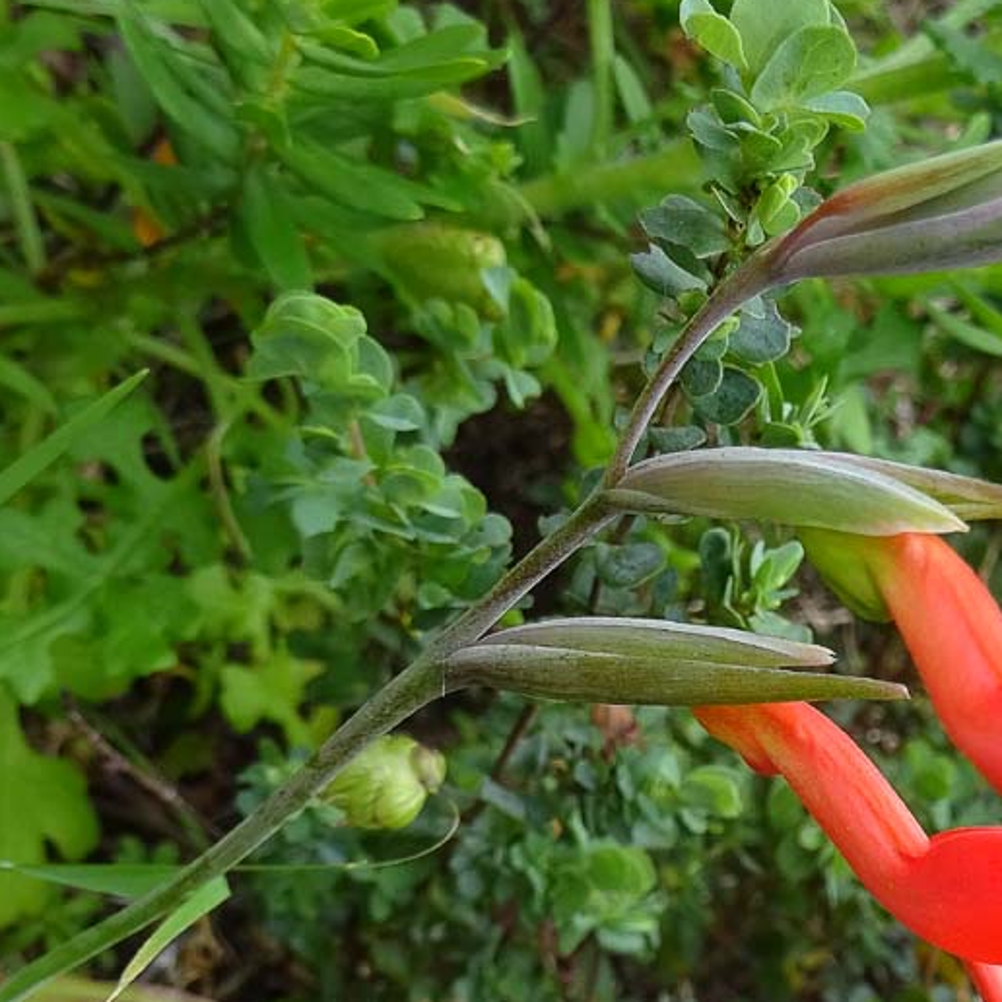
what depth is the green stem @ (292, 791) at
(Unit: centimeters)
15.6

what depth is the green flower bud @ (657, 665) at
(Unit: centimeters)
14.1

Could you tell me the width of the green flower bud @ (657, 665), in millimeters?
5

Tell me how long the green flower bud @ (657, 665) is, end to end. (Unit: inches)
1.1

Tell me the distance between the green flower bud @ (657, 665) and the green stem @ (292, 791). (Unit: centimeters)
3.1

